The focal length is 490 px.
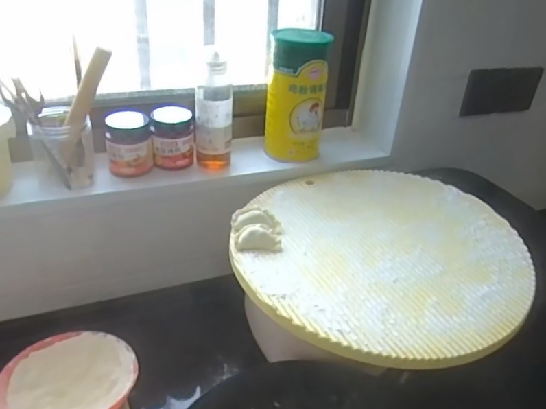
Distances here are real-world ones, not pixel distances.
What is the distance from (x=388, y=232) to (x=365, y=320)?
0.179 metres

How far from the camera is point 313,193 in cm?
77.9

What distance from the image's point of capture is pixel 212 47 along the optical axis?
3.077 feet

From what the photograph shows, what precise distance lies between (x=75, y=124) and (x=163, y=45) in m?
0.280

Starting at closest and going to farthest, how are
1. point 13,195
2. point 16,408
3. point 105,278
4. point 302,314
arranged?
point 302,314 < point 16,408 < point 13,195 < point 105,278

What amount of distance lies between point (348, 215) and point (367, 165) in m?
0.264

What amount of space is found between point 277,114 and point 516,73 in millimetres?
465

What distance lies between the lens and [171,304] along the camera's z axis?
797 mm

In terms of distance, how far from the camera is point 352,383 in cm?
62.4

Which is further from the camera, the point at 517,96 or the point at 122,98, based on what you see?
the point at 517,96

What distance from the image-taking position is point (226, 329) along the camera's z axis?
2.507ft

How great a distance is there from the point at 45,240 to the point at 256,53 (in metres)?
0.522

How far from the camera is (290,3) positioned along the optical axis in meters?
0.930

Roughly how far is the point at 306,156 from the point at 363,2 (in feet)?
0.959

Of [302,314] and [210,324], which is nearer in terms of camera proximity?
[302,314]

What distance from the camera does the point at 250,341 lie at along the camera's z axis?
2.452ft

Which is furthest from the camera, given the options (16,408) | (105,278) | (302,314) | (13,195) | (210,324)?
(105,278)

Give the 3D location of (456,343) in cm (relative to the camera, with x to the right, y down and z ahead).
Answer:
(20.1, 15.2, 53.1)

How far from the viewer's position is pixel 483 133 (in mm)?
964

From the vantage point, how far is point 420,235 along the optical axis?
683mm

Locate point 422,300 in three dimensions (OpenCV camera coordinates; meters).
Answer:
(0.180, 0.116, 0.585)

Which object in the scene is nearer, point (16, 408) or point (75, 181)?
point (16, 408)

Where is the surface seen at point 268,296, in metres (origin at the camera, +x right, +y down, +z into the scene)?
(-0.005, 0.108, 0.571)
